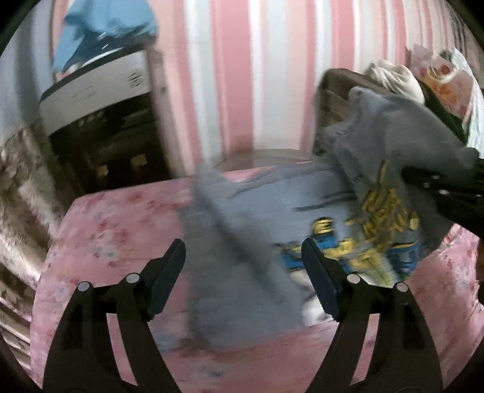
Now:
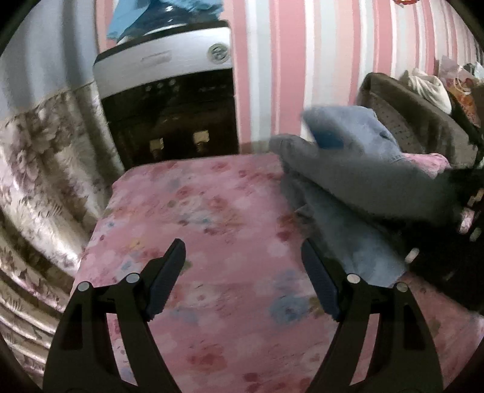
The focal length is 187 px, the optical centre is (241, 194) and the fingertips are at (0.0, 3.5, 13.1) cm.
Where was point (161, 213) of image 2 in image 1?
[85, 244]
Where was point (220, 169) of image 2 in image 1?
[136, 200]
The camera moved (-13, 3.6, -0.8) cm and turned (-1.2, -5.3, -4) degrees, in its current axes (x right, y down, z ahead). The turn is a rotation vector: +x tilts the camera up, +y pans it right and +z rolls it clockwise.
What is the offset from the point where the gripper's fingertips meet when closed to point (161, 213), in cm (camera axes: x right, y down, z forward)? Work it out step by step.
In image 1: (85, 244)
Lens distortion: too large to triangulate
Estimated depth ≈ 26.4 cm
Right of the camera ≈ -12.1 cm
Down from the camera ≈ 2.9 cm
From the fingertips = (right, down, depth) - fingertips = (-12.1, 2.9, 26.4) - (0.0, 3.5, 13.1) = (-12.1, -0.6, 13.3) cm
If I closed now, would that point be between the fingertips? no
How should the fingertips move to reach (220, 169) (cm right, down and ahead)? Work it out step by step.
In image 1: (136, 200)
Lens distortion: too large to triangulate
Estimated depth ≈ 34.0 cm
Right of the camera = (x - centre x) · depth / focal length = (220 - 241) · 34.0 / 187 = -3.8 cm
Down from the camera = (y - centre y) · depth / focal length = (169 - 194) · 34.0 / 187 = -4.5 cm
From the fingertips = (right, down, depth) - fingertips = (-3.8, -4.5, 34.0) - (0.0, 3.5, 13.1) = (-3.8, -8.0, 20.9) cm
If I closed now, would that point be between the fingertips? no
